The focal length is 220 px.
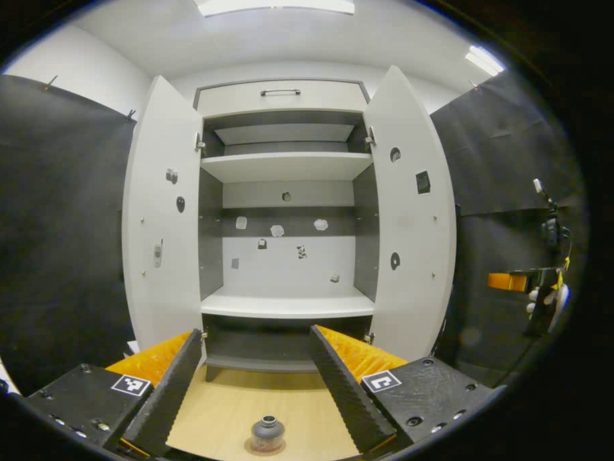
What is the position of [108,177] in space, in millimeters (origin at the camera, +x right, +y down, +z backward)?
(-962, -321, -707)

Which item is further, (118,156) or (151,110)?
(118,156)

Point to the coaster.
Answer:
[280, 448]

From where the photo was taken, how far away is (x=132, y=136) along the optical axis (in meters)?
0.835

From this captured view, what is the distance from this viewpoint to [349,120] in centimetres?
58.0

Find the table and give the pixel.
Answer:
(230,408)

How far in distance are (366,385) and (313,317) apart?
440 millimetres

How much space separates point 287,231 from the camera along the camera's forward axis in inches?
29.22

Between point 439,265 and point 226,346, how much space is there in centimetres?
63.8

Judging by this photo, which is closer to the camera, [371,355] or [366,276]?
[371,355]

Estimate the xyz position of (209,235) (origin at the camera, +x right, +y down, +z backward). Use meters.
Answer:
(-0.286, 0.015, -0.590)

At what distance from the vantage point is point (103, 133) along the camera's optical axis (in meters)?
0.615

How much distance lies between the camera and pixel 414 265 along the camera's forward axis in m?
0.353

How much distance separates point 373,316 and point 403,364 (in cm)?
45.6

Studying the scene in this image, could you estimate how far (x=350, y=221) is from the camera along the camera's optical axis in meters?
0.761

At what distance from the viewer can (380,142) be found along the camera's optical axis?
0.466 m

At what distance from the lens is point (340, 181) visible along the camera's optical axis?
76.8cm

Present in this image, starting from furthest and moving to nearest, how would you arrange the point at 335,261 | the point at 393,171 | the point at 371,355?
the point at 335,261 > the point at 393,171 > the point at 371,355

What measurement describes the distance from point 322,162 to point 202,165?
1.095 ft
